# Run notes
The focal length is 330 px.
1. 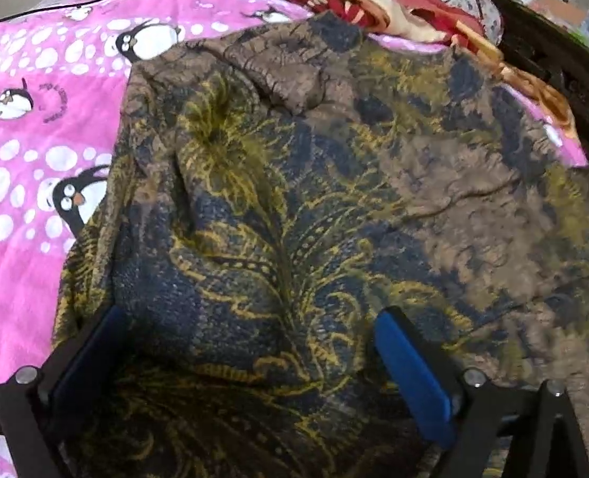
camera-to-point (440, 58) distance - 24.2 cm
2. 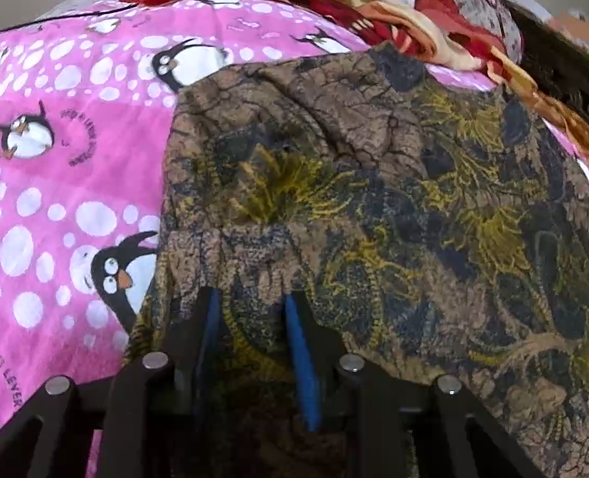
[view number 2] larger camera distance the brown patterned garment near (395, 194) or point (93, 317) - the brown patterned garment near (395, 194)
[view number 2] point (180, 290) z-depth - 11.2 cm
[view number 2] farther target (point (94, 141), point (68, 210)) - point (94, 141)
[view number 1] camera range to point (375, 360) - 12.0 cm
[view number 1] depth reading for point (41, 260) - 10.5 cm
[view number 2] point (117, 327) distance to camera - 10.0 cm
